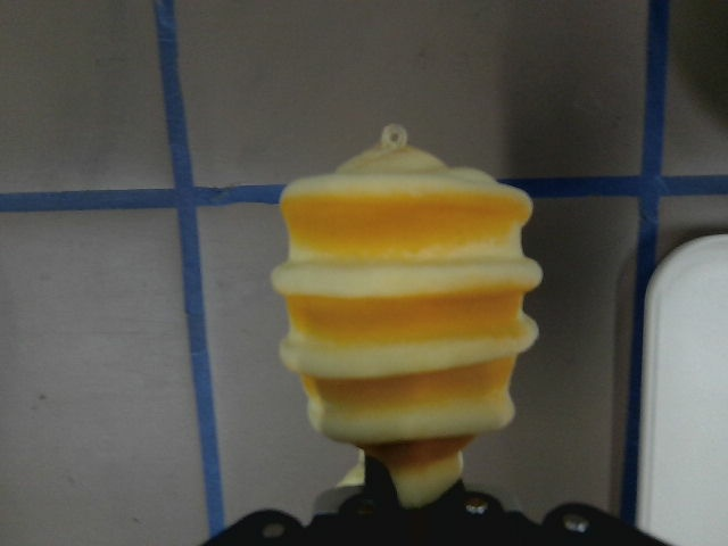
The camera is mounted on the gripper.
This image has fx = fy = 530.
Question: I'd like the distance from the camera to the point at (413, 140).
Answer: About 0.267 m.

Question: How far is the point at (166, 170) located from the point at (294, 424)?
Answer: About 0.154 m.

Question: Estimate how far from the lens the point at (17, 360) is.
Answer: About 0.295 m.

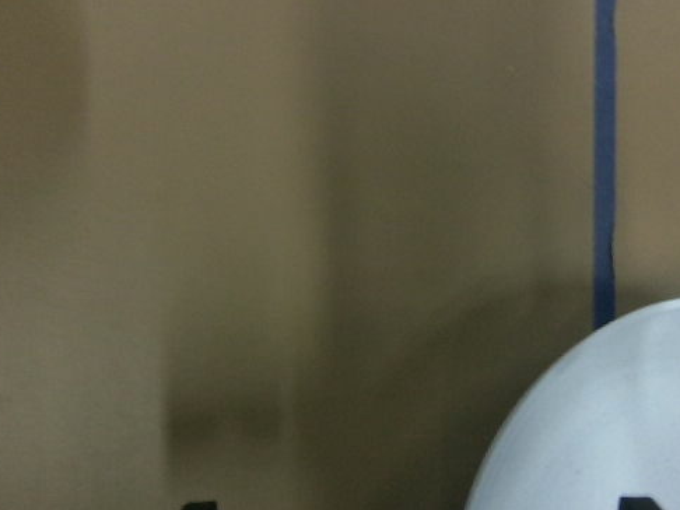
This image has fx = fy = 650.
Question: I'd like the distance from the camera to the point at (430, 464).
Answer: About 0.219 m.

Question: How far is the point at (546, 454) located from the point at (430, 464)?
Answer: About 0.043 m.

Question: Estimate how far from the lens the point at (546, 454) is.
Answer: About 0.226 m.

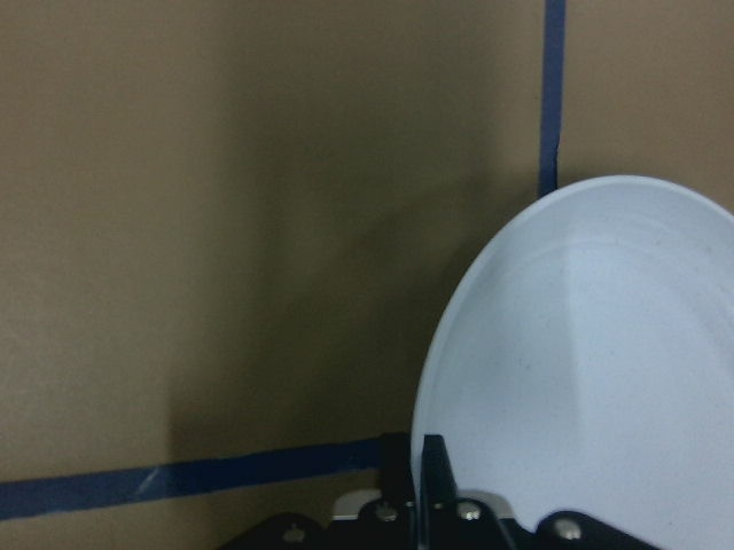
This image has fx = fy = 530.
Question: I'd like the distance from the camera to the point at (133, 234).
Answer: About 0.145 m.

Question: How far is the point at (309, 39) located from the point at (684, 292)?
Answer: About 0.177 m.

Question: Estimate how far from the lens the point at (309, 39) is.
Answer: About 0.162 m.

